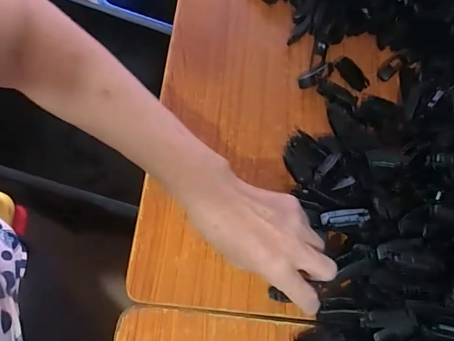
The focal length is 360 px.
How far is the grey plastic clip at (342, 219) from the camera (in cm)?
36.7
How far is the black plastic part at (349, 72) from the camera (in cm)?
47.3
